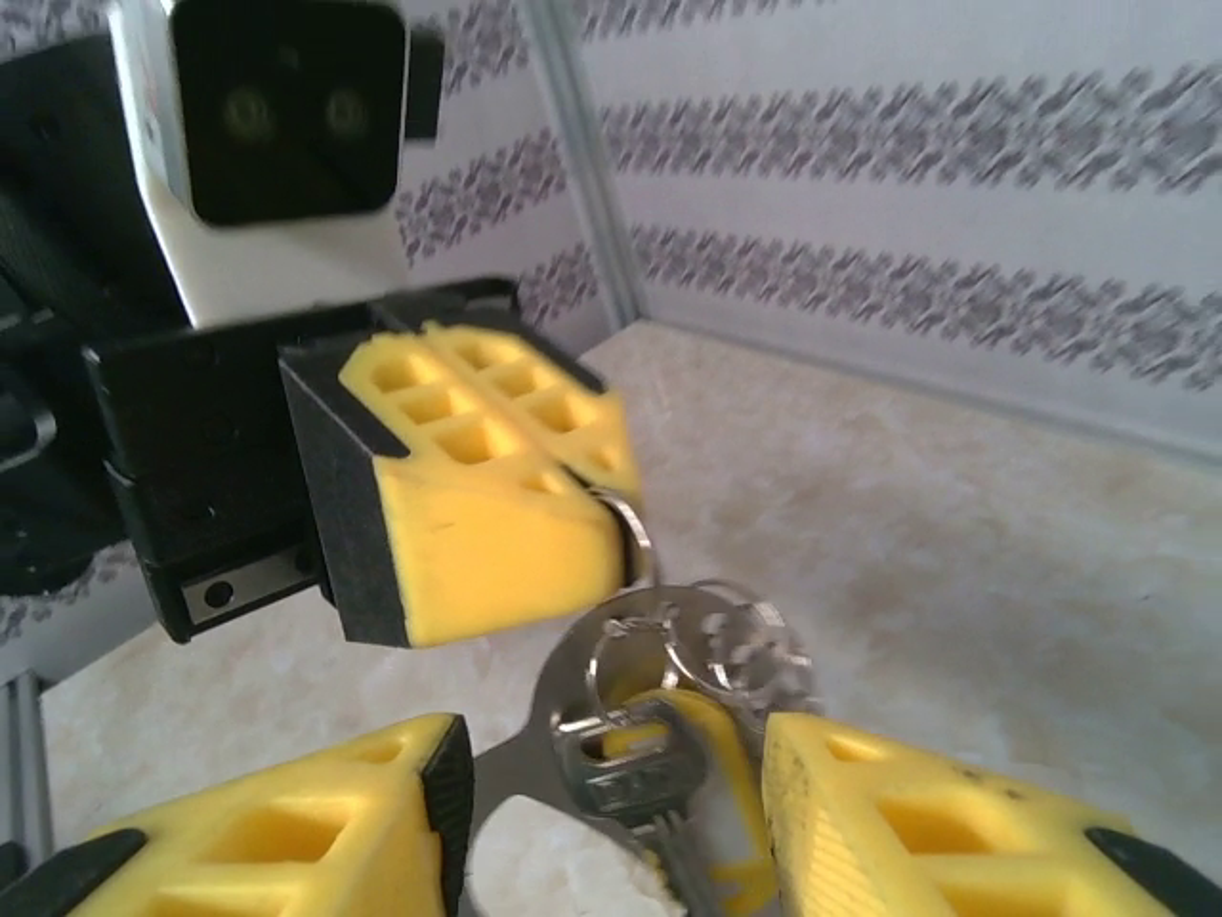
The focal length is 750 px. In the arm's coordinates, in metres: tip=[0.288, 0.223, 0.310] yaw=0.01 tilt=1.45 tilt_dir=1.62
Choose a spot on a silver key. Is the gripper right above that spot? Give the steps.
Silver key: at (617, 788)
Going straight down, the gripper lands at: (663, 858)
Offset right in the picture ≈ -0.005 m
Offset up in the picture ≈ 0.008 m
Picture right, in the arm's axes = (cos(yaw), sin(yaw)) = (cos(0.01), sin(0.01)) = (1.000, 0.010)
Picture up, in the arm's axes = (-sin(yaw), cos(yaw)) = (-0.010, 1.000)
Move = offset right × picture right + offset up × picture up = -0.005 × (1.000, 0.010) + 0.008 × (-0.010, 1.000) = (-0.005, 0.008) m
Goal = tip + move = (0.288, 0.223) + (-0.005, 0.008) = (0.283, 0.231) m
Length of the move = √((-0.005)² + 0.008²) = 0.009 m
Lined up (within 0.02 m)? 0.009 < 0.02, so yes
